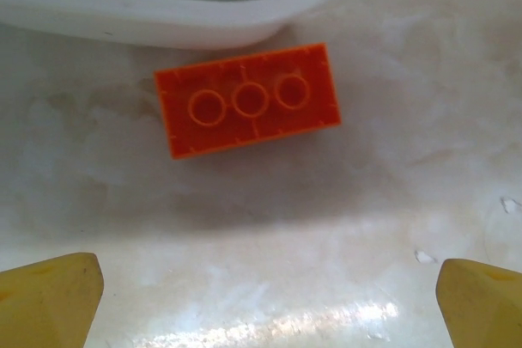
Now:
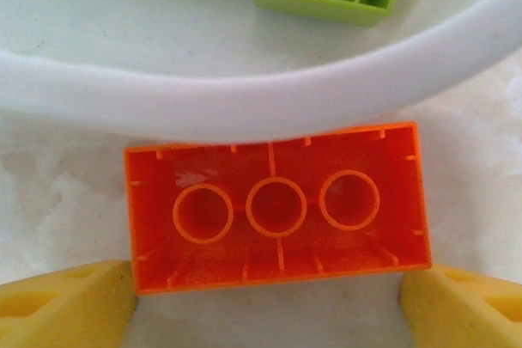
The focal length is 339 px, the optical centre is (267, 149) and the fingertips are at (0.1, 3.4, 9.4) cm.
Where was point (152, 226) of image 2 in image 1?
[176, 119]
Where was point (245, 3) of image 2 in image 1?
out of view
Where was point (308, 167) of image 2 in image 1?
[267, 75]
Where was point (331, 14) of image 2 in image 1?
out of view
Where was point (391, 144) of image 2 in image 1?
[313, 57]
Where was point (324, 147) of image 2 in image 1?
[274, 62]
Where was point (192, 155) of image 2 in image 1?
[197, 73]
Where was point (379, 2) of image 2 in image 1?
out of view
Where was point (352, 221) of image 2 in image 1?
[295, 103]
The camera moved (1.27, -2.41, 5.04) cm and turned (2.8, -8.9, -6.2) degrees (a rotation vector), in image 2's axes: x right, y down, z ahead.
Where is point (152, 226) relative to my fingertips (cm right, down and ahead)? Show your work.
Same point in image 1: (176, 119)
Lens distortion: small
Without the rotation = (176, 119) rotated by (-2.8, 8.9, 6.2) degrees = (233, 130)
Disparity in y = 130 - 226 = -96 px
Pixels from centre = 130 - 149 = -19 px
Depth = (focal length · move down - pixels from centre · move ahead) / disparity = (339 · (-2.41) - (-19) · 5.04) / (-96) = (-816.99 - (-95.76)) / (-96) = -721.23 / (-96) = 7.5 cm
Right of the camera = (x - centre x) · depth / focal length = (152 - 267) · 7.5 / 339 = -2.5 cm
Down from the camera = (y - centre y) · depth / focal length = (226 - 149) · 7.5 / 339 = 1.7 cm
Offset = (right, down, depth) - fingertips = (-2.5, 1.7, 7.5) - (0.1, 3.4, 9.4) = (-2.6, -1.7, -1.9) cm
Would closing now pinch that exact spot? no
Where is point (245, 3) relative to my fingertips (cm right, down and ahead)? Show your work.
Same point in image 1: out of view, so can't triangulate
Estimated depth ≈ 9.3 cm
Right of the camera = (x - centre x) · depth / focal length = (245 - 267) · 9.3 / 339 = -0.6 cm
Down from the camera = (y - centre y) · depth / focal length = (3 - 149) · 9.3 / 339 = -4.0 cm
Offset = (right, down, depth) - fingertips = (-0.6, -4.0, 9.3) - (0.1, 3.4, 9.4) = (-0.7, -7.4, -0.1) cm
Would closing now pinch that exact spot? no
